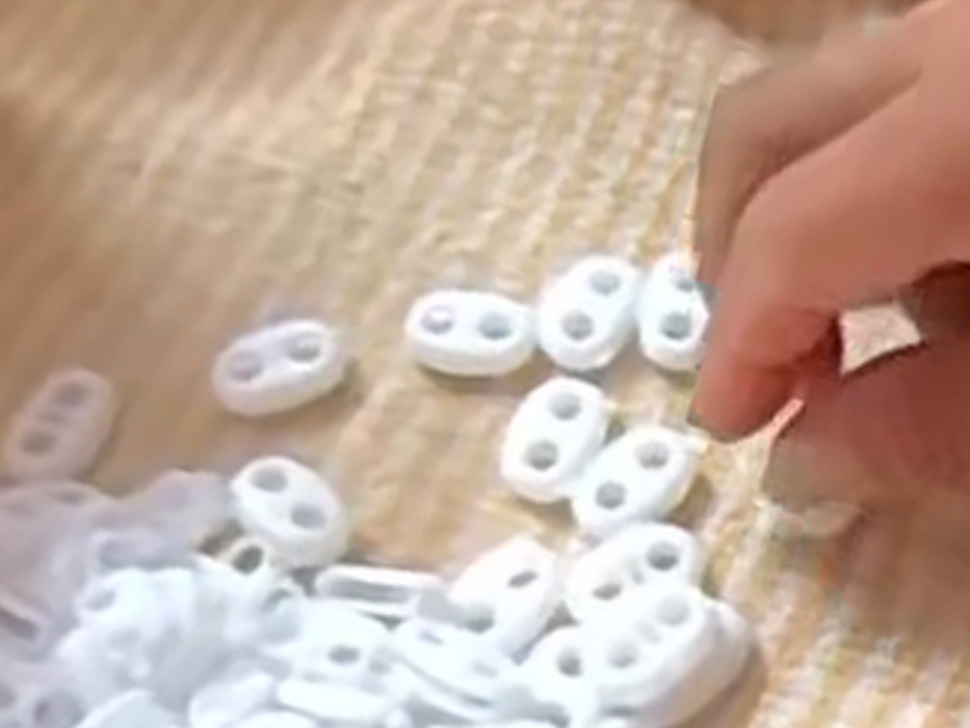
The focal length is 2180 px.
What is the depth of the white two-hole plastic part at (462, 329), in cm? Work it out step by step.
Edges: (403, 335), (537, 335)
Real span ≈ 2.3 cm
Span in pixels = 537 - 403 = 134 px
Depth = focal length * real span / span in pixels = 2180 * 2.3 / 134 = 37.4 cm
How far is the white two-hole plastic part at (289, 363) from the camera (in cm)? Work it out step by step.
Edges: (212, 392), (345, 347)
Real span ≈ 2.4 cm
Span in pixels = sqrt((345 - 212)^2 + (392 - 347)^2) = 140 px
Depth = focal length * real span / span in pixels = 2180 * 2.4 / 140 = 37.4 cm
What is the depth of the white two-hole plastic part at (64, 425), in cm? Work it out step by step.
Edges: (8, 425), (111, 425)
Real span ≈ 1.7 cm
Span in pixels = 111 - 8 = 103 px
Depth = focal length * real span / span in pixels = 2180 * 1.7 / 103 = 36.0 cm
